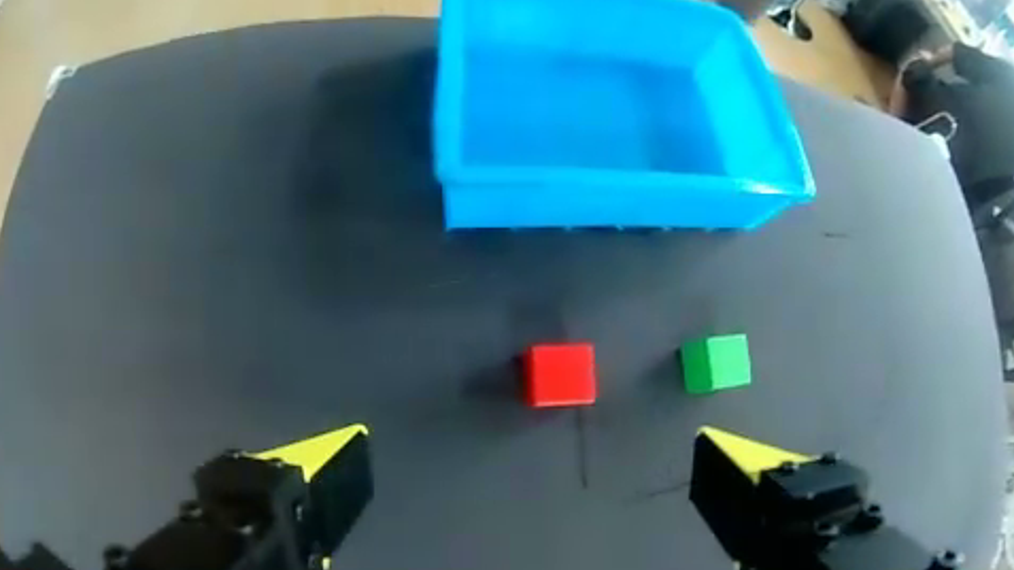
**A guess about which side of the red cube at (560, 369) the green cube at (715, 362) is on turned out correct. Which side was guessed, left or right?**
Right

**If this image were split down the middle into two tiles, which tile would lack the green cube at (715, 362), left or right?**
Left

